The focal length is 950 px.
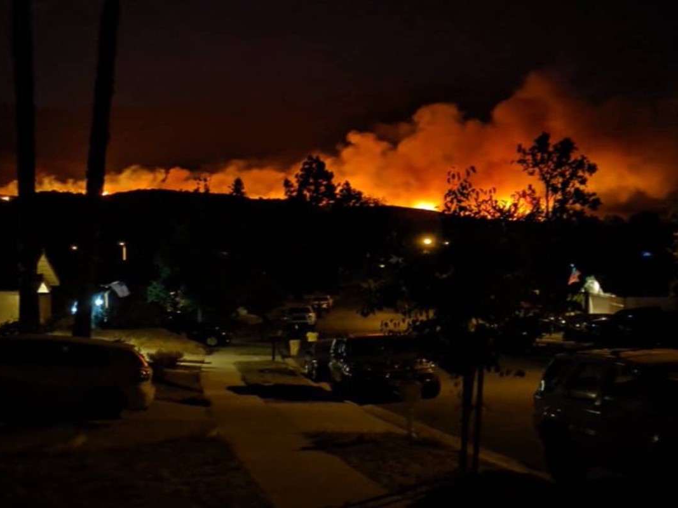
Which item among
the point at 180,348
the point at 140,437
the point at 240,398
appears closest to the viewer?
the point at 140,437

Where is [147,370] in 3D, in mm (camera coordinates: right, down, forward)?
(-3571, 2177, 17741)

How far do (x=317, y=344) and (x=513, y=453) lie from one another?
16.1 metres

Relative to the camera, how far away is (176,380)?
26.3 metres

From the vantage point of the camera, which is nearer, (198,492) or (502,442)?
(198,492)

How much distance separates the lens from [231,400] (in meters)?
22.2

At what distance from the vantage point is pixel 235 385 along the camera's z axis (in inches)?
1043

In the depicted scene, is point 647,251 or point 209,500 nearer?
point 209,500

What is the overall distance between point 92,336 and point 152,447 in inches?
890

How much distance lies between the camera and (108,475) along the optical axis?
36.3 ft

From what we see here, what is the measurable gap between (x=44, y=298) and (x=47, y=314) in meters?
1.01

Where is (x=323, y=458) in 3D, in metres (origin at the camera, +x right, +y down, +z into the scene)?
(-0.21, 2.79, 12.96)

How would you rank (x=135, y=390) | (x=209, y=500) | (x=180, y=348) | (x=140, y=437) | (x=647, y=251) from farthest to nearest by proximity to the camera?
(x=647, y=251) → (x=180, y=348) → (x=135, y=390) → (x=140, y=437) → (x=209, y=500)

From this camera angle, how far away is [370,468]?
12230 mm

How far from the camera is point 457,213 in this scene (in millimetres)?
12472

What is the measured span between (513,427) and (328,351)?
11993mm

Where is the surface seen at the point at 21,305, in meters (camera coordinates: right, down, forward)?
(-7.74, 1.26, 23.12)

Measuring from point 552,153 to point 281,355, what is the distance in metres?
30.5

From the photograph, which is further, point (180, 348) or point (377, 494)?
point (180, 348)

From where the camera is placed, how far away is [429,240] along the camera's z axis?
11.7 m

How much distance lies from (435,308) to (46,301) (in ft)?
123

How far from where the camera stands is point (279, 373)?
3111cm

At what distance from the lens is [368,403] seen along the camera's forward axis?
23162 millimetres
